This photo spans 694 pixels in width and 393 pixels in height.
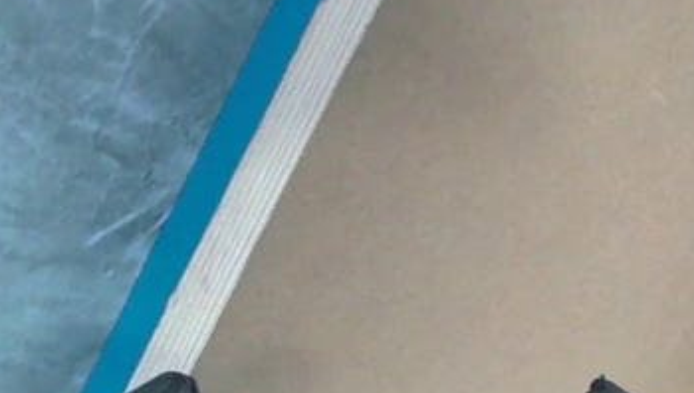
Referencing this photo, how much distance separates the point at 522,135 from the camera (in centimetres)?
25.6

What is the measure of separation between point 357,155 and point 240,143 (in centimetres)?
3.2

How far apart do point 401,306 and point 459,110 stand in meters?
0.060

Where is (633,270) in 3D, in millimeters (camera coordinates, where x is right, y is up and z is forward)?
(105, -27, 303)

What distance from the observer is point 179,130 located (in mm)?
220

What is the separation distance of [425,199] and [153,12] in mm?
88

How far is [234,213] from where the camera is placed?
0.717 feet

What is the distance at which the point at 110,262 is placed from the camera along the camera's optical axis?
0.731 ft

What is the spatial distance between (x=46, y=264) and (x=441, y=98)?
11.1 centimetres

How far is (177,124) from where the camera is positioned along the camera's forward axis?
220mm

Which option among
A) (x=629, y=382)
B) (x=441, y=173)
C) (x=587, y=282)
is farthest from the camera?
(x=629, y=382)

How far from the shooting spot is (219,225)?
0.716ft

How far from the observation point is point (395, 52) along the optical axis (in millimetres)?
226

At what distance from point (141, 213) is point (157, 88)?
1.26 inches

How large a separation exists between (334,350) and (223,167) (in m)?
0.065

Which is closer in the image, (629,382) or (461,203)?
(461,203)

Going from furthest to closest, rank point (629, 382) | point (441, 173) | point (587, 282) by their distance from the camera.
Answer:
point (629, 382) → point (587, 282) → point (441, 173)

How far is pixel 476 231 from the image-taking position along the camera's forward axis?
259 mm

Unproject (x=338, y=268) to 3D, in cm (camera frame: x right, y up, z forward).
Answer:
(-0.2, -2.0, 23.9)

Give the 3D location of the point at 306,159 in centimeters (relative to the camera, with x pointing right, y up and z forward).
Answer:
(-1.0, 0.9, 22.2)

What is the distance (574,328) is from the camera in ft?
0.972

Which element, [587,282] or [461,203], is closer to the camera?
[461,203]
